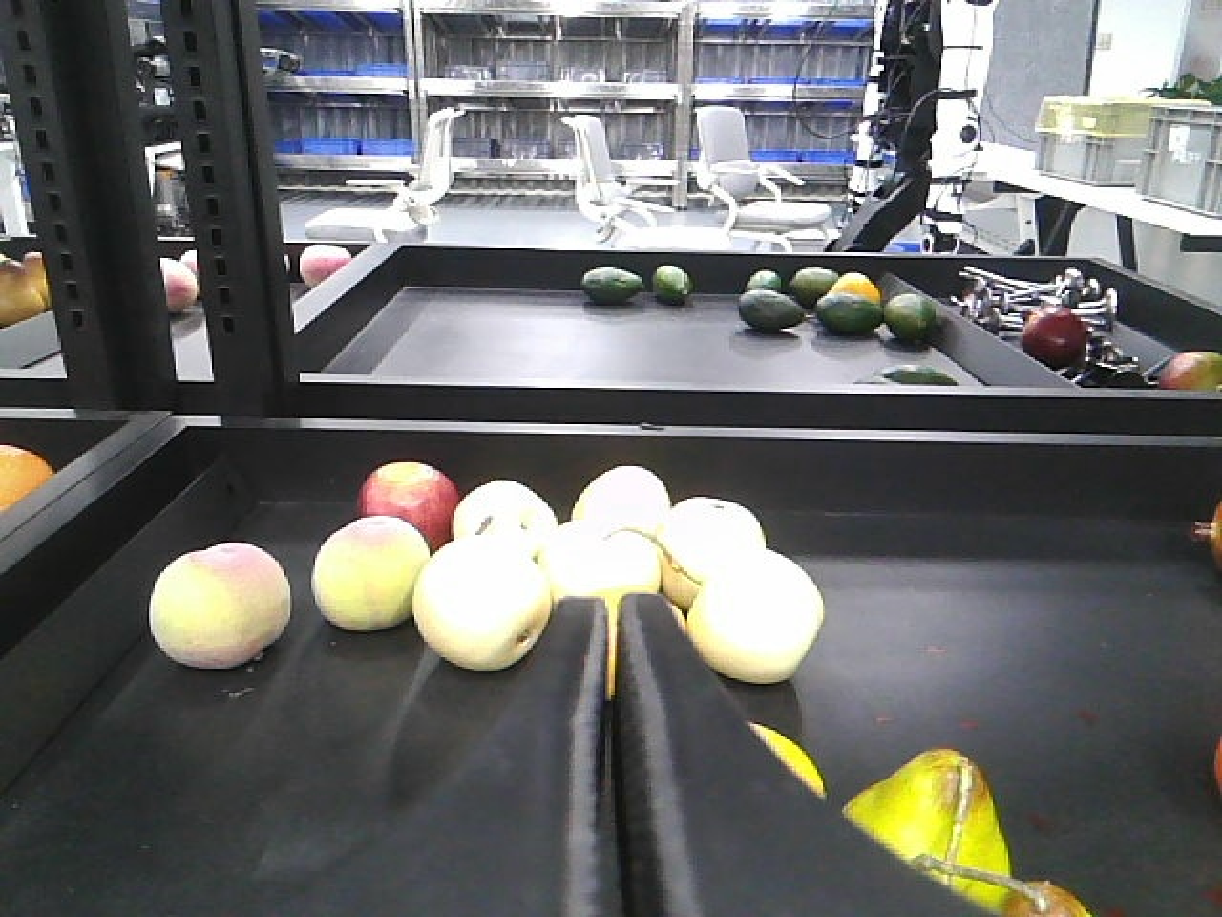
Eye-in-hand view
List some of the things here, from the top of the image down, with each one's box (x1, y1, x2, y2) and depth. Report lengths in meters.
- green avocado: [580, 267, 643, 306], 1.479 m
- orange fruit: [831, 271, 882, 306], 1.395 m
- green avocado: [739, 288, 806, 332], 1.343 m
- green avocado: [815, 292, 882, 336], 1.352 m
- red apple: [1022, 306, 1090, 369], 1.188 m
- red apple: [1157, 352, 1222, 392], 1.035 m
- red apple: [359, 460, 460, 552], 0.709 m
- pale yellow apple: [571, 464, 670, 533], 0.702 m
- pale yellow apple: [453, 480, 558, 556], 0.676 m
- pale yellow apple: [657, 497, 766, 611], 0.646 m
- pale yellow apple: [311, 516, 430, 630], 0.621 m
- pale yellow apple: [412, 535, 552, 671], 0.573 m
- pale yellow apple: [149, 543, 290, 669], 0.578 m
- pale yellow apple: [687, 548, 825, 684], 0.564 m
- yellow green pear: [844, 749, 1010, 913], 0.398 m

